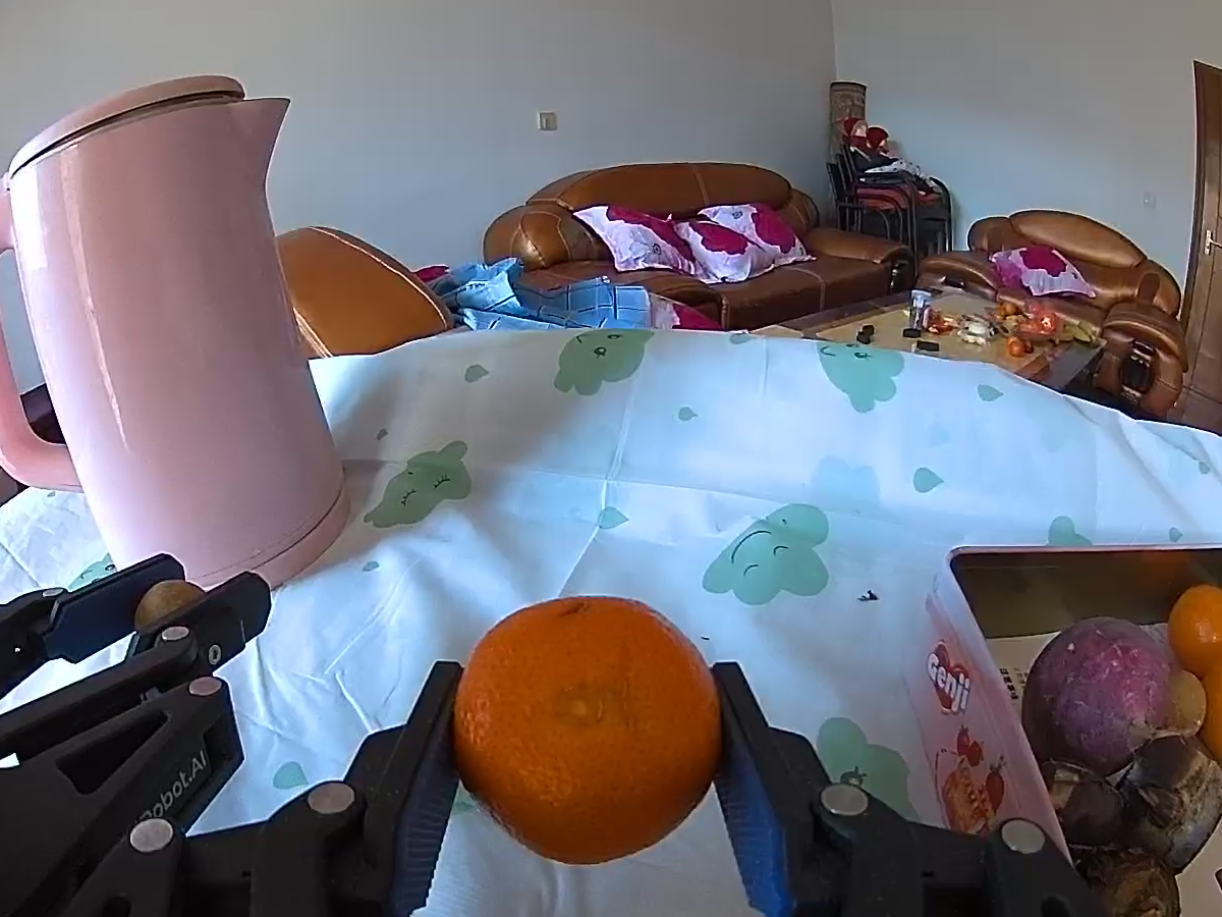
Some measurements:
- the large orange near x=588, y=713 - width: 4.1 centimetres
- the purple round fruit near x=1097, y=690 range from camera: 12.7 centimetres
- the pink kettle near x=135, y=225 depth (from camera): 17.8 centimetres
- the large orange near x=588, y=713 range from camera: 8.9 centimetres
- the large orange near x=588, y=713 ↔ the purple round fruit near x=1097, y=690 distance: 15.1 centimetres
